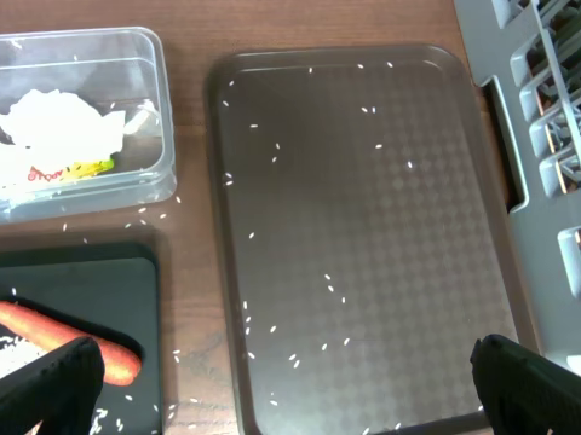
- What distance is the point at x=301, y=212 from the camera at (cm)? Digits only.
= 39.9
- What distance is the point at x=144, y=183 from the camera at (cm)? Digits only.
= 31.7
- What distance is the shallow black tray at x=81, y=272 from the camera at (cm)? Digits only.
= 35.9
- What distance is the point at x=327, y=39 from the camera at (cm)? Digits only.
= 45.4
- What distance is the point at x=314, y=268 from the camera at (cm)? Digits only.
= 38.7
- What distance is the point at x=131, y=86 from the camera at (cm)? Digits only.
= 37.9
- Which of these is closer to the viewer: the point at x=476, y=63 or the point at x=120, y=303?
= point at x=120, y=303
